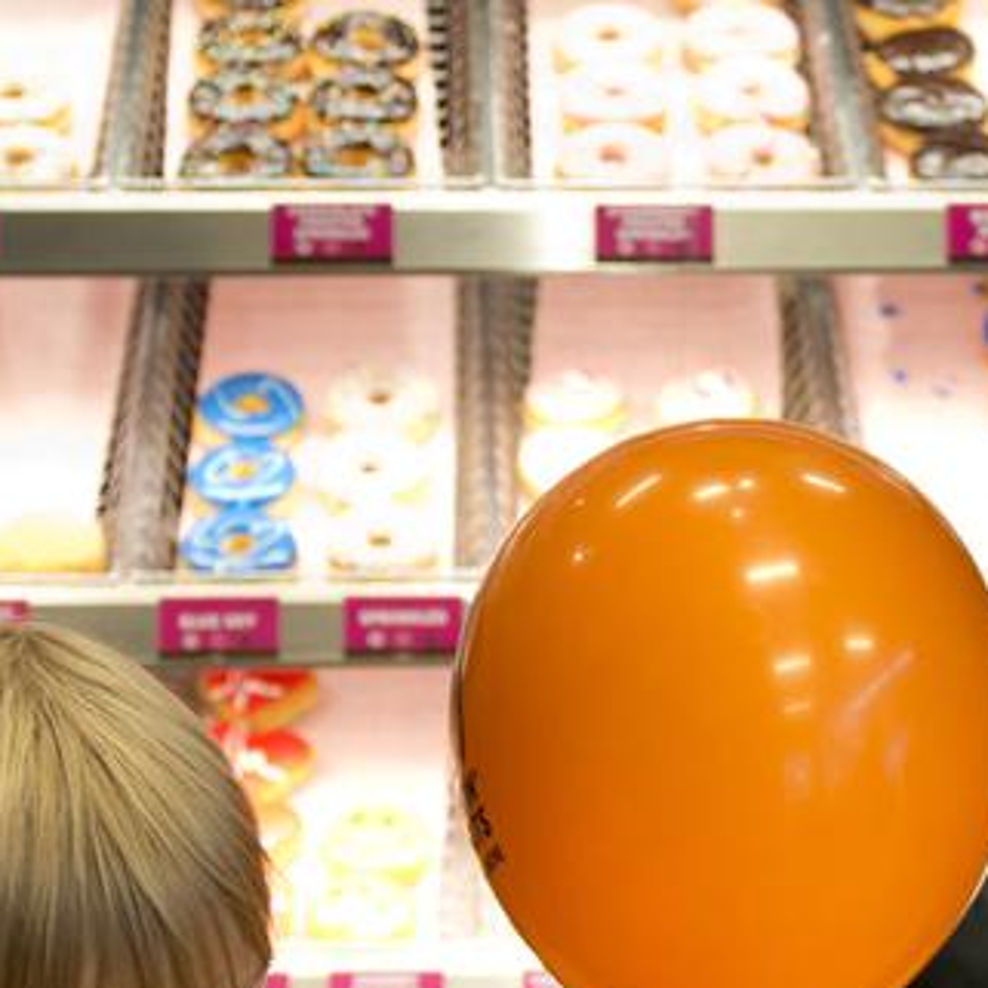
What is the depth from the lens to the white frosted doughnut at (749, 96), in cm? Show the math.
Edge pixels: (687, 92), (810, 92)
Physical span across the line of sight ≈ 11.1 cm
Apparent span = 810 − 687 = 123 px
Focal length ≈ 2870 px
Distance from the camera = focal length × physical span / apparent span = 2870 × 11.1 / 123 = 259.0 cm
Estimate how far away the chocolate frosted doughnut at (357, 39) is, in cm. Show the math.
Edge pixels: (309, 35), (421, 47)
Physical span across the line of sight ≈ 10.3 cm
Apparent span = √((421 − 309)² + (47 − 35)²) = 113 px
Distance from the camera = focal length × physical span / apparent span = 2870 × 10.3 / 113 = 261.6 cm
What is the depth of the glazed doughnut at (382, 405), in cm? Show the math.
Edge pixels: (329, 401), (450, 406)
Physical span across the line of sight ≈ 11.5 cm
Apparent span = √((450 − 329)² + (406 − 401)²) = 121 px
Distance from the camera = focal length × physical span / apparent span = 2870 × 11.5 / 121 = 272.8 cm
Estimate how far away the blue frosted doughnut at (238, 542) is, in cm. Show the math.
Edge pixels: (180, 542), (297, 542)
Physical span across the line of sight ≈ 10.4 cm
Apparent span = 297 − 180 = 117 px
Distance from the camera = focal length × physical span / apparent span = 2870 × 10.4 / 117 = 255.1 cm
